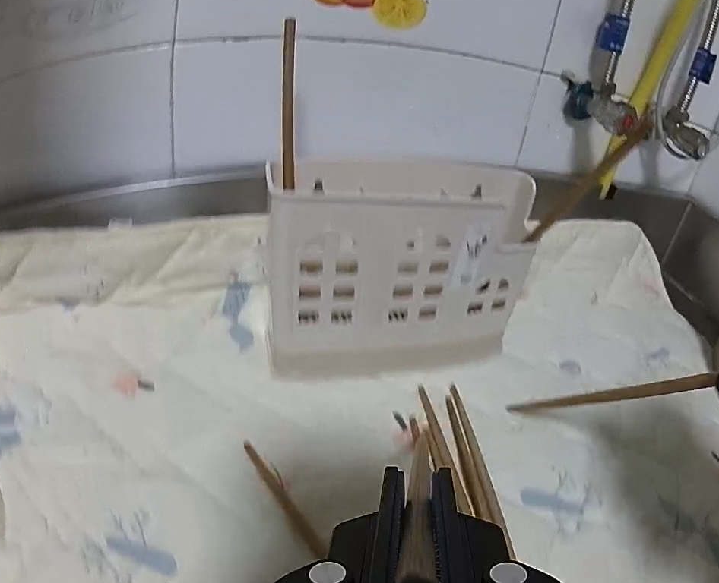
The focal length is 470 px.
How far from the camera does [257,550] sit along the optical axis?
225 millimetres

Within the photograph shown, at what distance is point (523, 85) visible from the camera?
0.41 metres

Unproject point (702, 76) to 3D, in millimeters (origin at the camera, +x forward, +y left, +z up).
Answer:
(384, -369, 266)

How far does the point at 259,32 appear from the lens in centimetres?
32.2

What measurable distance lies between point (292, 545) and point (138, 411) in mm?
145

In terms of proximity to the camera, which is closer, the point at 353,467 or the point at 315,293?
the point at 353,467

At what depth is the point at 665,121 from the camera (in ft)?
1.45

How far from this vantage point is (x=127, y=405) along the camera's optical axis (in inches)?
11.64

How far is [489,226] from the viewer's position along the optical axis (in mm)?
297

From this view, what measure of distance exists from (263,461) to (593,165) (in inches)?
18.55

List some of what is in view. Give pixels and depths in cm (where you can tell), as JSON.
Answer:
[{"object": "quilted mat", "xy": [111, 481], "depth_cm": 24.6}, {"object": "chopstick", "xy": [416, 542]}]

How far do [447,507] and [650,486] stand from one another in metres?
0.28

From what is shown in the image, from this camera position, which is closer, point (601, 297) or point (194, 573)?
point (194, 573)

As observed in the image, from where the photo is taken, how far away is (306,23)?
328 millimetres

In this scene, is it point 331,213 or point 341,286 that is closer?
point 331,213

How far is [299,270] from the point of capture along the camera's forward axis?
290 millimetres

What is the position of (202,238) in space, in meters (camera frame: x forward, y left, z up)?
(0.357, 0.124, 0.044)

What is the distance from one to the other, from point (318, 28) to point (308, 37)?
0.01 metres
